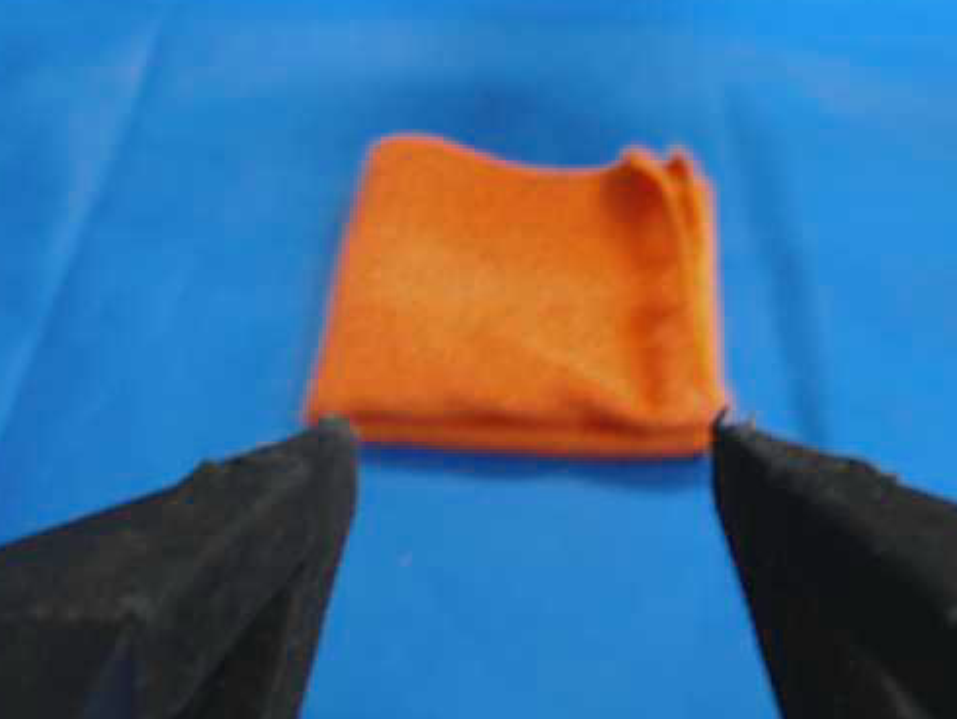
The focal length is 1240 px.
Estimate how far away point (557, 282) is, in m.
0.47
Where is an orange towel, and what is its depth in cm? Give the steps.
Position in the image: (526, 307)
Edge pixels: (336, 286), (716, 309)
Size in pixels = √((716 − 336)² + (309 − 286)²) = 381 px
Actual size ≈ 14.0 cm
Distance = focal length × actual size / size in pixels = 1240 × 14.0 / 381 = 45.6 cm
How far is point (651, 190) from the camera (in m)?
0.48
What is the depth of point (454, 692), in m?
0.36
